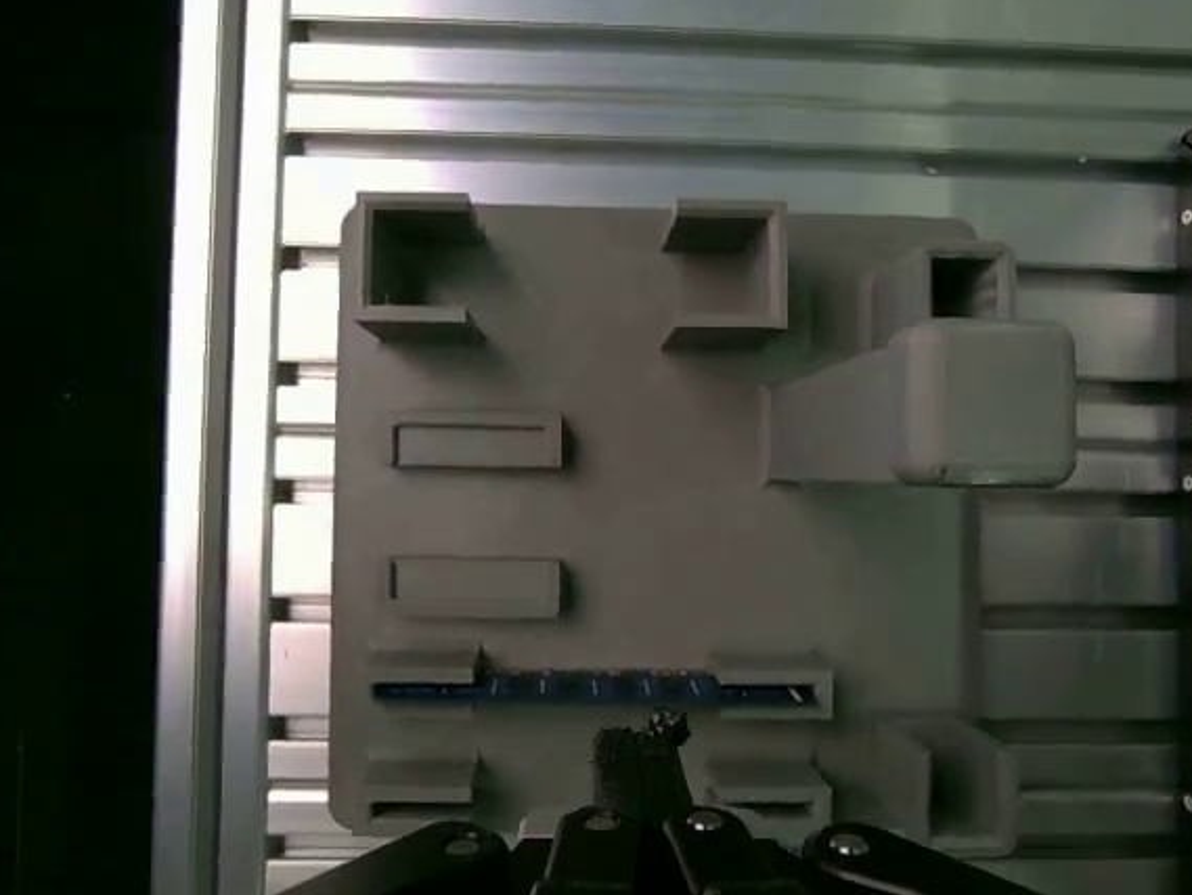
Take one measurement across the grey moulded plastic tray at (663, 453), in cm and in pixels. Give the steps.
True size ≈ 21.3 cm
Edges: (336, 509), (968, 533)
Apparent size = √((968 - 336)² + (533 - 509)²) = 632 px
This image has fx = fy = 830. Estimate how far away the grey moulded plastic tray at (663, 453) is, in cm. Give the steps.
Depth = focal length · true size / apparent size = 830 · 21.3 / 632 = 28.0 cm
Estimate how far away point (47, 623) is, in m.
1.03
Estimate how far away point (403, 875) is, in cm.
9.9
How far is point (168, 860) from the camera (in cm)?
27.3
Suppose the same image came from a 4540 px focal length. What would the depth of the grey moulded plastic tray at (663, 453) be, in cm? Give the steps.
Depth = focal length · true size / apparent size = 4540 · 21.3 / 632 = 153.0 cm
